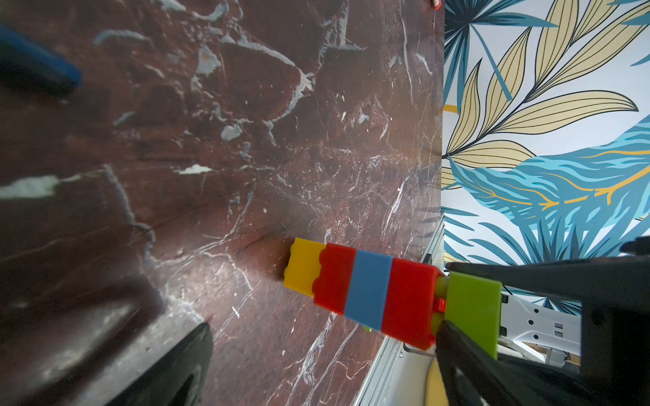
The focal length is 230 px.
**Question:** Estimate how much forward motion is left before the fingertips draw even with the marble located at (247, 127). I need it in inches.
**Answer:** Roughly 2.9in ahead of the tips.

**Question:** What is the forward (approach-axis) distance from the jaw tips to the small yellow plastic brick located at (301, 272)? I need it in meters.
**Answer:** Something like 0.053m.

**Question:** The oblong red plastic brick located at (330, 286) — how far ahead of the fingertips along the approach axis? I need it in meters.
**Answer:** 0.037m along the approach axis.

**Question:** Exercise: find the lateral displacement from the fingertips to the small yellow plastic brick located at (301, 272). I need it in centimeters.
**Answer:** 1.5cm left to line up with the small yellow plastic brick located at (301, 272).

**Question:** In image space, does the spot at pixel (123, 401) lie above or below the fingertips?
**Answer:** In the image, the spot at pixel (123, 401) is below the fingertips.

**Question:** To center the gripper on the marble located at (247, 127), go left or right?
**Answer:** Left.

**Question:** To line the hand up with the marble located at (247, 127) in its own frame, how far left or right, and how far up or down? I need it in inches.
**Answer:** In the tool frame, pointing the fingers straight at the marble located at (247, 127) calls for a shift of 1.8in left and 2.5in up.

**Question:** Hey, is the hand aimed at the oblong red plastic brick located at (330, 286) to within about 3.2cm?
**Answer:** Yes

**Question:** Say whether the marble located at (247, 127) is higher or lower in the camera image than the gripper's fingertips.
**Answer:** In the camera image, the marble located at (247, 127) appears higher than the gripper's fingertips.

